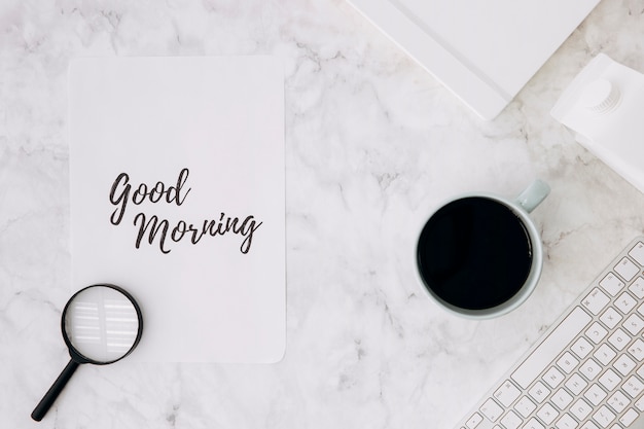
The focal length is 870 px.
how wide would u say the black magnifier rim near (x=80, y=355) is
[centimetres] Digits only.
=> 6.7
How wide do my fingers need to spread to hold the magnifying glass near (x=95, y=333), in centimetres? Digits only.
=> 6.3
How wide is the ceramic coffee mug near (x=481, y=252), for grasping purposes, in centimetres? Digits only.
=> 9.5
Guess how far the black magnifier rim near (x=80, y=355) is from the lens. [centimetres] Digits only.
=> 69.4
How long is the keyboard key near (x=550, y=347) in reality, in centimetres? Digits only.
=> 9.4
